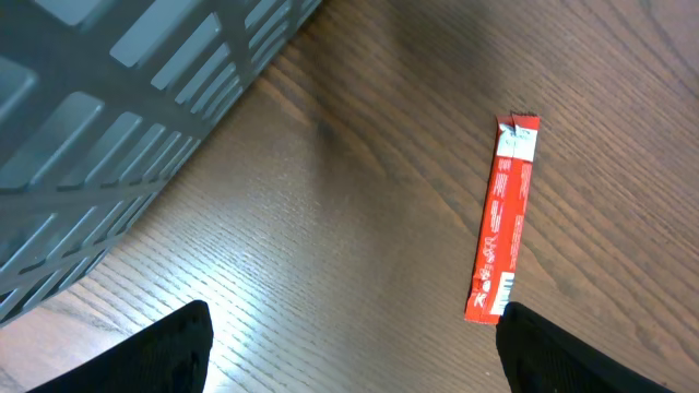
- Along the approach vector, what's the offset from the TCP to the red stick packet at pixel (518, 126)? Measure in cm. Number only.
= 18.9
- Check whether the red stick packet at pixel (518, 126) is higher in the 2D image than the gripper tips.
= yes
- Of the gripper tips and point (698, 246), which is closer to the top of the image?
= point (698, 246)
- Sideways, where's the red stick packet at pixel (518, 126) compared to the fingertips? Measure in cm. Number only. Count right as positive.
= 12.4
